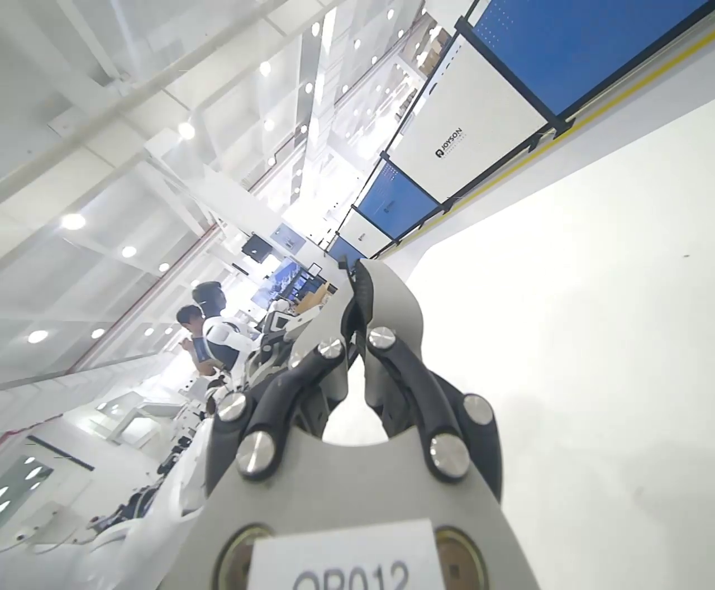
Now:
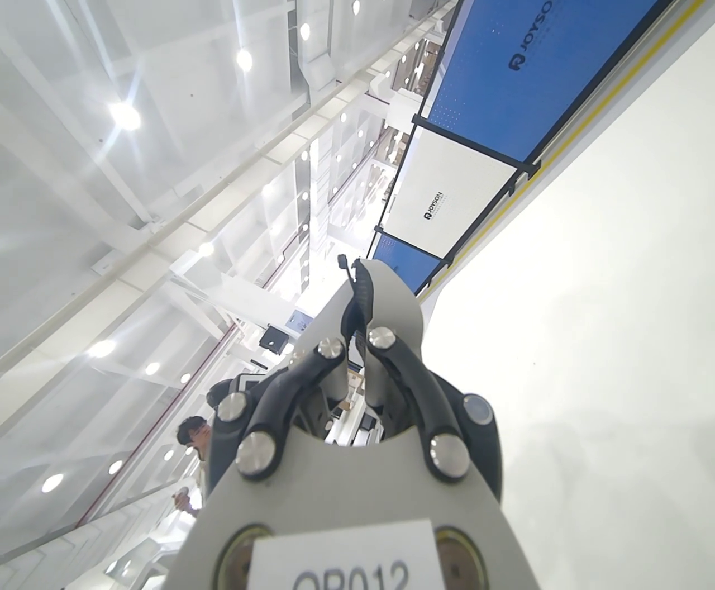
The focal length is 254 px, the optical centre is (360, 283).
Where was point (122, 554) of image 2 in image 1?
[110, 399]
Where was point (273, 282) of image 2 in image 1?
[260, 187]
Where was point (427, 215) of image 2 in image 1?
[438, 153]
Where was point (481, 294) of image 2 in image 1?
[458, 271]
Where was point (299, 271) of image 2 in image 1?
[290, 180]
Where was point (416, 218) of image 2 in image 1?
[427, 152]
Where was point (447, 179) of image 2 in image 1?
[472, 113]
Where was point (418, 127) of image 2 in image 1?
[460, 36]
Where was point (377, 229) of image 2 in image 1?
[383, 155]
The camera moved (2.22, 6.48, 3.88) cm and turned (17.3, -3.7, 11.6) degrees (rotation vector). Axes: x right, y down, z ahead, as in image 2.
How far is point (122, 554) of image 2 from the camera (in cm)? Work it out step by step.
Match in image 1: (110, 399)
Lens distortion: too large to triangulate
Estimated depth ~ 405.4 cm
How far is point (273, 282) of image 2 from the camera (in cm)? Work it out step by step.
Match in image 1: (260, 187)
Lens distortion: small
Corrected for the turn = (260, 187) rotated by (-17.3, 3.7, -11.6) degrees = (275, 287)
Shift in y = 287 - 282 = 5 px, too small to triangulate
Estimated depth ~ 592.0 cm
